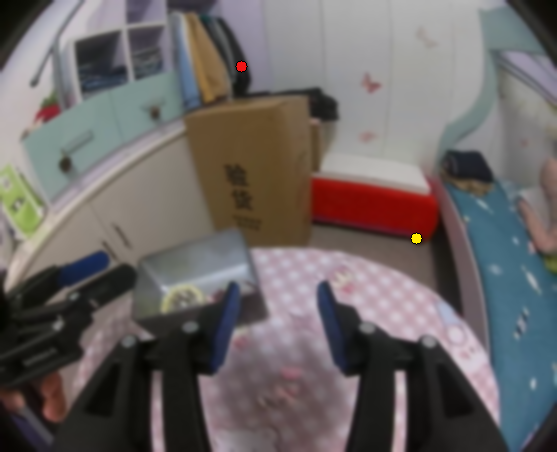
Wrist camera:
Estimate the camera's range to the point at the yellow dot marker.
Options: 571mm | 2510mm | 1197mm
1197mm
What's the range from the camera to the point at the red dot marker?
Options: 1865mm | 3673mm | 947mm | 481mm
947mm
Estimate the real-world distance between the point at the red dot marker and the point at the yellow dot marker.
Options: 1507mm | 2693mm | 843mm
1507mm
